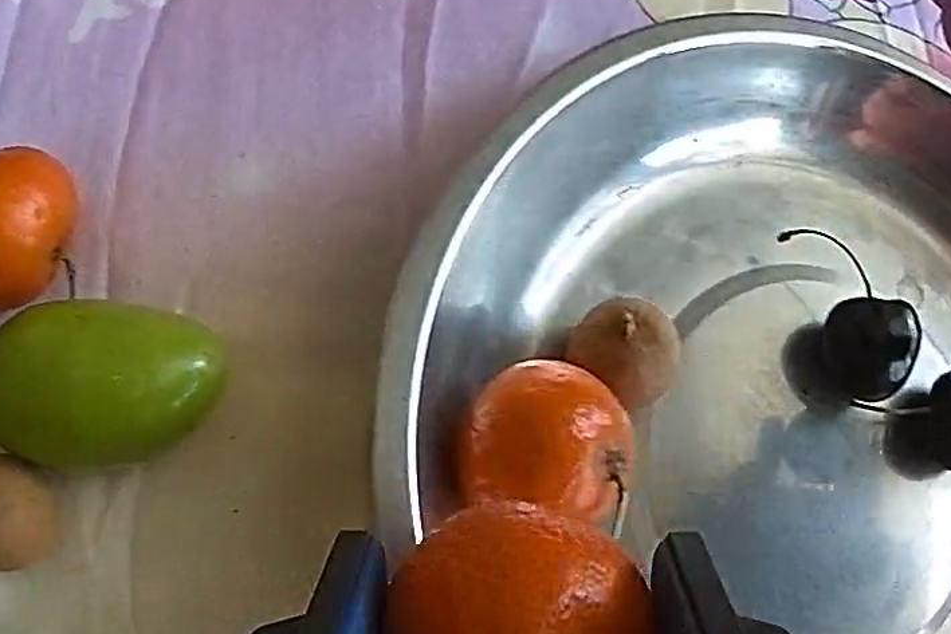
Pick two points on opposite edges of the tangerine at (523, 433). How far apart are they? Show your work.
Physical span ≈ 3.4 cm
Endpoints: (462, 425), (632, 448)
Span in pixels = √((632 - 462)² + (448 - 425)²) = 172 px
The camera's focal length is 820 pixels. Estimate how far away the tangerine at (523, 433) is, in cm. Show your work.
Distance from the camera = focal length · physical span / span in pixels = 820 · 3.4 / 172 = 16.2 cm
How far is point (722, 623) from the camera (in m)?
0.093
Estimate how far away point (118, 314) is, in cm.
15.2
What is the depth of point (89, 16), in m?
0.192
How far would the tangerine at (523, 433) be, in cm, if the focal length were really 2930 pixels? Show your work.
Distance from the camera = focal length · physical span / span in pixels = 2930 · 3.4 / 172 = 57.9 cm
